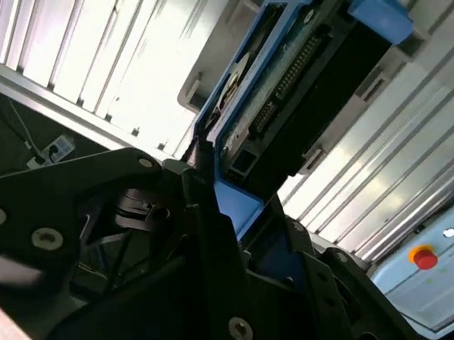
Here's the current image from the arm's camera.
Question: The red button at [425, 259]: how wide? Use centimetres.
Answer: 2.9 centimetres

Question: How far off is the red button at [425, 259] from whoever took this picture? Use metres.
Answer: 0.466 metres

